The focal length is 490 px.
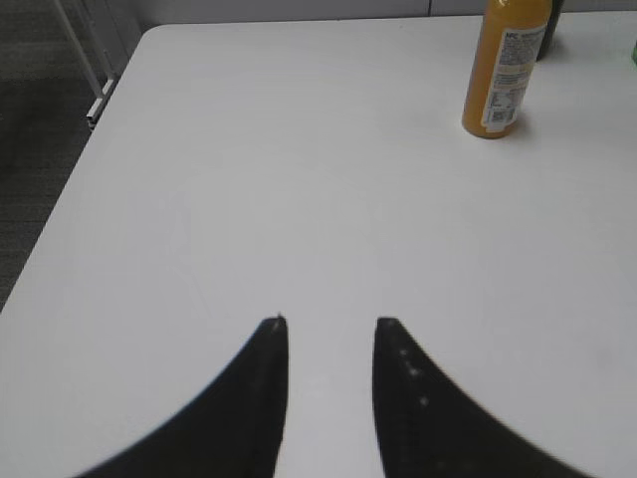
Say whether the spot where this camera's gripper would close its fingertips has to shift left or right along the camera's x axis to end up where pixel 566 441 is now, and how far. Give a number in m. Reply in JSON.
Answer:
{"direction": "right", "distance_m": 0.156}

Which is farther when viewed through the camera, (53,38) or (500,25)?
(53,38)

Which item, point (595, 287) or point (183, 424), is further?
point (595, 287)

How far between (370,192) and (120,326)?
253 millimetres

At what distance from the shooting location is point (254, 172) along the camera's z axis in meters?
0.511

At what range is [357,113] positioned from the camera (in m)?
0.560

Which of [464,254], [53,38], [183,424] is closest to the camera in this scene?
[183,424]

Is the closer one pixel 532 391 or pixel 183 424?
pixel 183 424

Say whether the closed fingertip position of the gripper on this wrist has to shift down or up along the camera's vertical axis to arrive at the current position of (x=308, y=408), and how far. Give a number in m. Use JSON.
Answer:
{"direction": "down", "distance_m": 0.097}

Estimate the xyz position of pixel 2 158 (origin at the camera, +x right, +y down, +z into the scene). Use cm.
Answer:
(-105.5, -22.0, 163.0)

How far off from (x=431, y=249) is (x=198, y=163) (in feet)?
0.872

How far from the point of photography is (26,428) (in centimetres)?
35.6

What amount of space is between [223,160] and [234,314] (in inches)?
7.61

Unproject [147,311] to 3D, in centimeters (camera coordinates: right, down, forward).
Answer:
(-14.5, 7.2, 41.1)

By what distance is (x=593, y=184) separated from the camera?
0.458 m

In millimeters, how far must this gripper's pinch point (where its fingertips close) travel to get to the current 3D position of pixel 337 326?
271

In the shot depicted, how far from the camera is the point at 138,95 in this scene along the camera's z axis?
0.625 m

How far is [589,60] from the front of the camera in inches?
22.93

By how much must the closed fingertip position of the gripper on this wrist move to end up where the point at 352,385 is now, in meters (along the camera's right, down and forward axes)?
(0.021, 0.084, 0.235)

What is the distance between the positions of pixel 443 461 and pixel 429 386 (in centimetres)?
2.2

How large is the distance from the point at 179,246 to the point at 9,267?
1.127m

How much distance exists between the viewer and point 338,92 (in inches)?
23.26

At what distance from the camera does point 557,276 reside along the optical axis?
1.306 feet

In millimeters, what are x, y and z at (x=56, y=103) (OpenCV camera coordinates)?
(-975, -450, 1813)

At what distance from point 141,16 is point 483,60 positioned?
20.28 inches

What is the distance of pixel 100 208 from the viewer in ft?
1.628

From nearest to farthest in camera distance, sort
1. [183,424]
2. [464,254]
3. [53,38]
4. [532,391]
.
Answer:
[183,424] < [532,391] < [464,254] < [53,38]
